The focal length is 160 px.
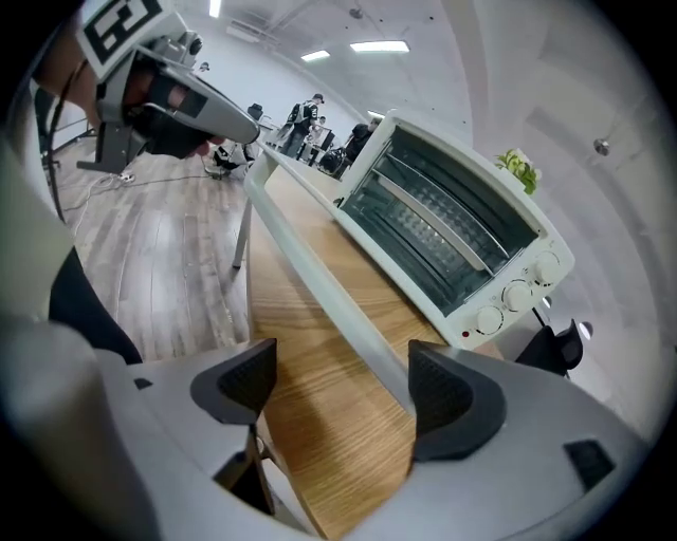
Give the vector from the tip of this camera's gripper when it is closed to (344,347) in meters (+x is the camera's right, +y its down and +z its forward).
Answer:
(0.011, 0.032, 0.053)

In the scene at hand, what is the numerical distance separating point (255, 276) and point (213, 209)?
159.0 centimetres

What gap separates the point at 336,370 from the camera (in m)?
0.14

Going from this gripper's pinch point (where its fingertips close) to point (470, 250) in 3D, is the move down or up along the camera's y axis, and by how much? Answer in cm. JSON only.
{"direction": "up", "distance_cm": 8.0}

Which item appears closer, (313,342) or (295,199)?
(313,342)

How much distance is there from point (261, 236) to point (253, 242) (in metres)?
0.02

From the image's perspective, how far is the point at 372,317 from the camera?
0.709 ft

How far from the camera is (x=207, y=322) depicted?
2.191 ft

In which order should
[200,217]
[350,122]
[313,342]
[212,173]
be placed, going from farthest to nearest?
[350,122] > [212,173] > [200,217] > [313,342]

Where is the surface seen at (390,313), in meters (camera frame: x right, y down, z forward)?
(0.080, 0.074, 0.244)

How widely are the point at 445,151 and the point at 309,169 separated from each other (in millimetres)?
655

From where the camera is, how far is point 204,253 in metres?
0.91

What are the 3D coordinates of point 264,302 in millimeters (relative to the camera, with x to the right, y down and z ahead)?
(-74, 35, 147)

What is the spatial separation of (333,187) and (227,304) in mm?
850

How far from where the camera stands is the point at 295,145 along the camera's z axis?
9.894 ft

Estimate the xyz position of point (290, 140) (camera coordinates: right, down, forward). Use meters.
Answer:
(-1.107, -2.825, 2.913)

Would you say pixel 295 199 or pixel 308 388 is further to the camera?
pixel 295 199

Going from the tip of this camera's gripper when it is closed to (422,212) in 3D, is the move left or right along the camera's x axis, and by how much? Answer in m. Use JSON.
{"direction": "right", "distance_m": 0.156}

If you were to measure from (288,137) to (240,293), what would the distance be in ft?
12.01

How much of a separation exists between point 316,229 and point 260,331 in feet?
0.72

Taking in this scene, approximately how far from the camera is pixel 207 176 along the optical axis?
1452mm

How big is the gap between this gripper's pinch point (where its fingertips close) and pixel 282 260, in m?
0.13

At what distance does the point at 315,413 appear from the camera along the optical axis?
0.330 feet

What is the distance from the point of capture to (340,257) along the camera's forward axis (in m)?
0.28

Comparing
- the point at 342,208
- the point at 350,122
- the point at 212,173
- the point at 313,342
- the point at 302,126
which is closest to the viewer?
the point at 313,342

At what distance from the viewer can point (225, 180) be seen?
1.62 meters

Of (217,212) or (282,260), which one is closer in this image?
(282,260)
